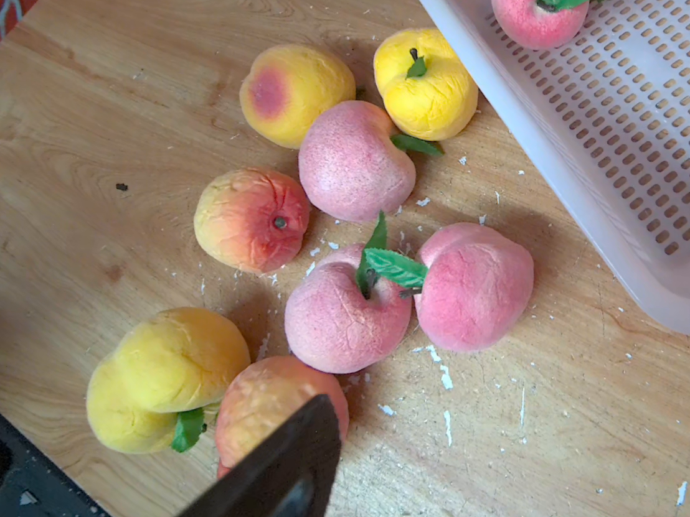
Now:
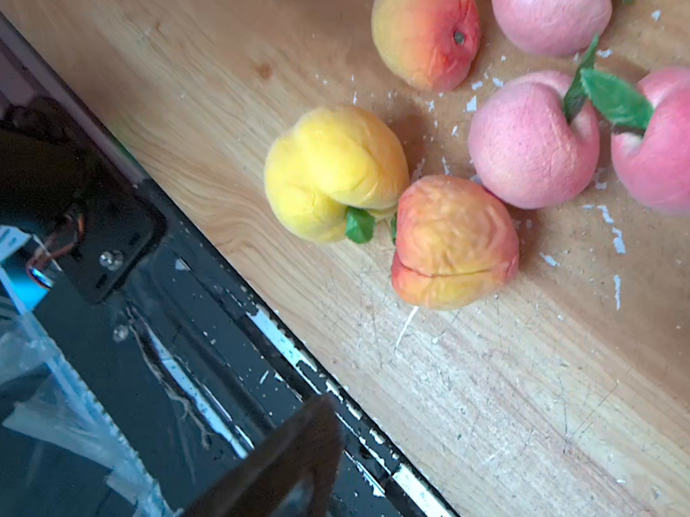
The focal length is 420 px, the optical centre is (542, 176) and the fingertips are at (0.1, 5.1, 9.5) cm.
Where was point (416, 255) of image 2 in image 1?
[230, 455]
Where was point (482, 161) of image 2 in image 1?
[292, 345]
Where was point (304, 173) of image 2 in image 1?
[122, 395]
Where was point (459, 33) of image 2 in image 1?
[280, 218]
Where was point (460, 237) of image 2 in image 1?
[272, 426]
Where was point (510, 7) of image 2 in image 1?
[314, 194]
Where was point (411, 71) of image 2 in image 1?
[236, 264]
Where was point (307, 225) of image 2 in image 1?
[130, 444]
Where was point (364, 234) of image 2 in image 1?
[188, 440]
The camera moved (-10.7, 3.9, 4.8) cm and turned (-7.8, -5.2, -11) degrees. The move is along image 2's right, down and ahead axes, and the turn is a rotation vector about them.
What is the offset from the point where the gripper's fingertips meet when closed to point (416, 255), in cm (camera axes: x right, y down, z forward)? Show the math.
Match in image 1: (230, 455)
Lens distortion: small
Without the rotation = (230, 455) rotated by (7.8, 5.2, 11) degrees = (267, 314)
Shift in x = 267 - 416 = -149 px
Pixels from centre = 267 - 542 = -275 px
Depth = (focal length * move right - pixels from centre * move ahead) / shift = (420 * (-10.7) - (-275) * 4.8) / (-149) = (-4494 - (-1320)) / (-149) = -3174 / (-149) = 21.3 cm
Right of the camera ≈ -6.4 cm
Down from the camera ≈ 3.7 cm
Offset = (right, down, depth) - fingertips = (-6.4, 3.7, 21.3) - (0.1, 5.1, 9.5) = (-6.5, -1.4, 11.8) cm
Is that point where the fingertips would close? no
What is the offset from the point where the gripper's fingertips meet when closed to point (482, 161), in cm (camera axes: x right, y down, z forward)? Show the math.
Match in image 1: (292, 345)
Lens distortion: small
Without the rotation = (292, 345) rotated by (7.8, 5.2, 11) degrees = (329, 233)
Shift in x = 329 - 482 = -153 px
Pixels from centre = 329 - 542 = -213 px
Depth = (focal length * move right - pixels from centre * move ahead) / shift = (420 * (-10.7) - (-213) * 4.8) / (-153) = (-4494 - (-1022.4)) / (-153) = -3471.6 / (-153) = 22.7 cm
Right of the camera = (x - centre x) * depth / focal length = (482 - 542) * 22.7 / 420 = -3.2 cm
Down from the camera = (y - centre y) * depth / focal length = (161 - 176) * 22.7 / 420 = -0.8 cm
Offset = (right, down, depth) - fingertips = (-3.2, -0.8, 22.7) - (0.1, 5.1, 9.5) = (-3.3, -5.9, 13.2) cm
Is that point where the fingertips would close? no
